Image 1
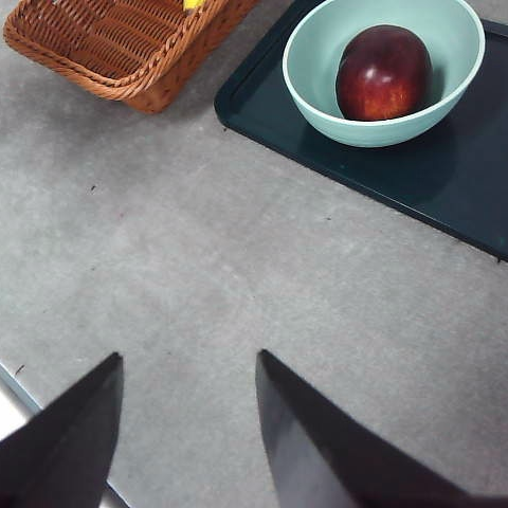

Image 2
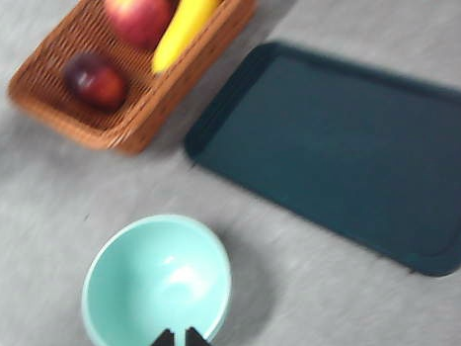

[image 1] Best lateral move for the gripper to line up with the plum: right.
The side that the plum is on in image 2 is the left.
